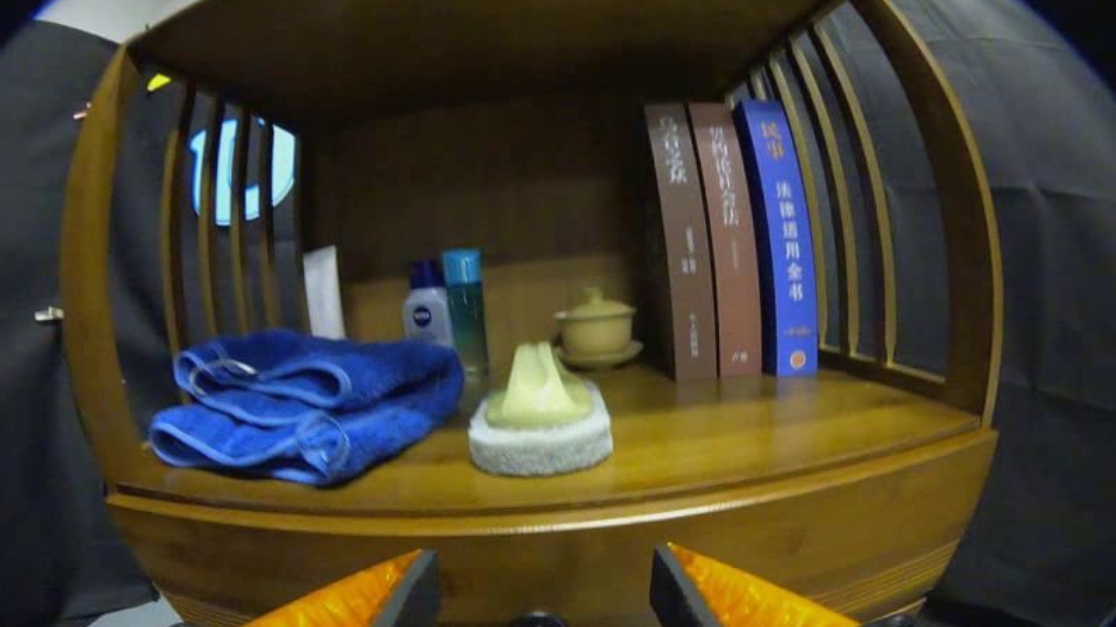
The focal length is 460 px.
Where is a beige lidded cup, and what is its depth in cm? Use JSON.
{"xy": [596, 327], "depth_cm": 41.8}
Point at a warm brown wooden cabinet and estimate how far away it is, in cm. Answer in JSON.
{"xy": [546, 536], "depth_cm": 16.7}
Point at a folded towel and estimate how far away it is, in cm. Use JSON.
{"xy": [307, 406], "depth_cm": 23.9}
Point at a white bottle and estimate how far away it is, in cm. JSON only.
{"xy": [426, 307], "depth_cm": 46.2}
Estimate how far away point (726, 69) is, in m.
0.37
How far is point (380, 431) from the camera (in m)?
0.24
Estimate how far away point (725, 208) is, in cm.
33.2
